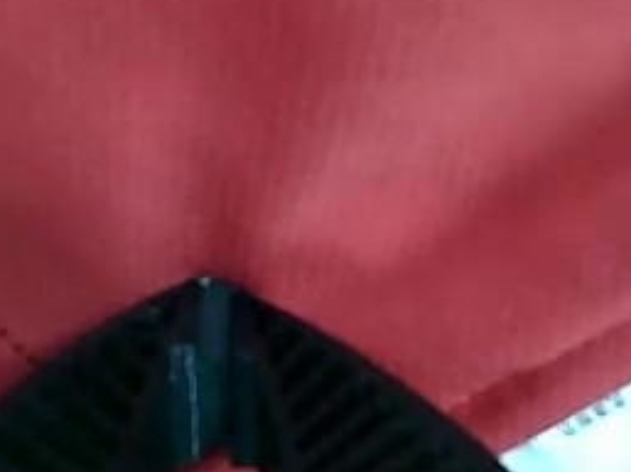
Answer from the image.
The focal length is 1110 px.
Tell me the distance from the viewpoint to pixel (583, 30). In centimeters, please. Close to 12.1cm.
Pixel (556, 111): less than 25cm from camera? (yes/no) yes
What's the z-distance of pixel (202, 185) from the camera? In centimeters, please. Depth: 11.9cm.
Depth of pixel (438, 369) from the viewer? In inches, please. Maybe 5.2in.
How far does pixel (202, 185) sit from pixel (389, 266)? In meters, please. Straight line: 0.024m.
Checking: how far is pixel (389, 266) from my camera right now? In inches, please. 5.0in from the camera.
